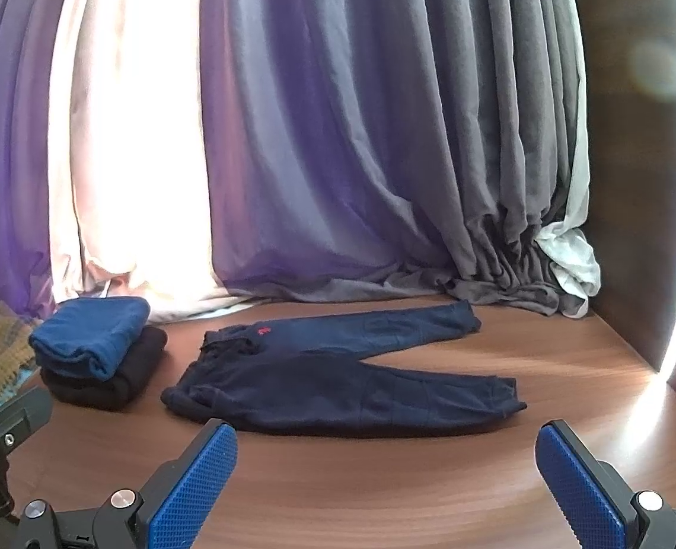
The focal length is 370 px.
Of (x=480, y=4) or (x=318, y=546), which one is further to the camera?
(x=480, y=4)

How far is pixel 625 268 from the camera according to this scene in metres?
0.486

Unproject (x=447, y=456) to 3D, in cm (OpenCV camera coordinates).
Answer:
(13.0, 22.1, 39.0)

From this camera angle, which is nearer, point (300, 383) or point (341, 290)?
point (300, 383)

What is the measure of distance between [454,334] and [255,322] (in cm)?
36.9

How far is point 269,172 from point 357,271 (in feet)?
0.903

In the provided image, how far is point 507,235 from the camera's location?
24.69 inches

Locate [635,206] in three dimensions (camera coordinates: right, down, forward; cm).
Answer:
(48.1, -12.7, 44.3)

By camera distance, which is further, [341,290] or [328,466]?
[341,290]

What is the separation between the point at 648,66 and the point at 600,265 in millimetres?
390

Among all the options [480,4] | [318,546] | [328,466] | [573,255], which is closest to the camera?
[318,546]

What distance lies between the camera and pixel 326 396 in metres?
0.500

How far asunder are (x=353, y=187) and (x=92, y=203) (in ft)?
1.687

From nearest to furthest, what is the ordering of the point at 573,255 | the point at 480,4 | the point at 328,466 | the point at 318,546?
the point at 318,546
the point at 328,466
the point at 480,4
the point at 573,255

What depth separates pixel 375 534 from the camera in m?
0.320

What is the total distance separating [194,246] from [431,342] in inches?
19.75

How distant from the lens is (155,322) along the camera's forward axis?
722 millimetres

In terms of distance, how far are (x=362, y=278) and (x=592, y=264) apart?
1.530 feet

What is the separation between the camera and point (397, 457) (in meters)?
0.404

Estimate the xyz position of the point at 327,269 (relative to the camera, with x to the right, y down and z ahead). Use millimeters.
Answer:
(-22, -11, 759)

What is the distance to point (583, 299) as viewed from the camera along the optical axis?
572 mm

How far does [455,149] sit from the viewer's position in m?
0.580

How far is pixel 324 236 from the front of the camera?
2.379 feet
